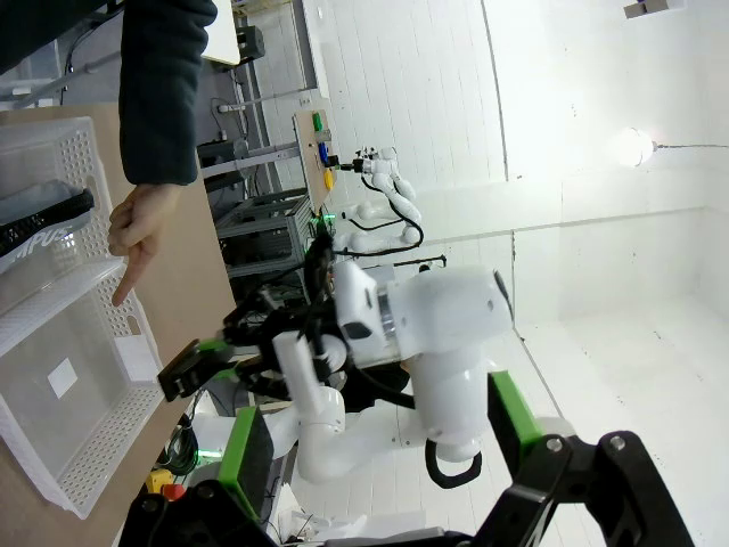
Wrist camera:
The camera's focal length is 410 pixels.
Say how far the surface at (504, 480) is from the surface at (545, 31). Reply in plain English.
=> The segment joining the surface at (504, 480) and the surface at (545, 31) has a length of 4.33 metres.
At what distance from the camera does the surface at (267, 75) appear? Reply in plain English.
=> The z-distance from the camera to the surface at (267, 75) is 3.89 metres.
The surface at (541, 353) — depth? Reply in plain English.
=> The camera sees the surface at (541, 353) at a depth of 4.39 metres.
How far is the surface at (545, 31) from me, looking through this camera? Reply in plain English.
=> Looking through the camera, the surface at (545, 31) is about 3.54 metres away.
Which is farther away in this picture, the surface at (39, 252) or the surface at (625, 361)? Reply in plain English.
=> Comparing the surface at (39, 252) with the surface at (625, 361), the object at greater depth is the surface at (625, 361).
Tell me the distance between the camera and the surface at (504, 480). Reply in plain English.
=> Relative to the camera, the surface at (504, 480) sits at a depth of 2.84 metres.
